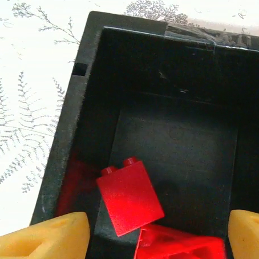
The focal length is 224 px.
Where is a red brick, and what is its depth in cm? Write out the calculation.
Location: (131, 197)
Edges: (105, 205), (152, 185)
Size in the image = √((152 - 105)² + (205 - 185)²) = 51 px
True size ≈ 3.1 cm
Distance = focal length × true size / size in the image = 224 × 3.1 / 51 = 13.6 cm
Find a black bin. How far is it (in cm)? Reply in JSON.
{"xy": [75, 114], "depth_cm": 10.5}
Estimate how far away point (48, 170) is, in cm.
10.0
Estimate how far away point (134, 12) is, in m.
0.207
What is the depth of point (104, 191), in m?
0.139
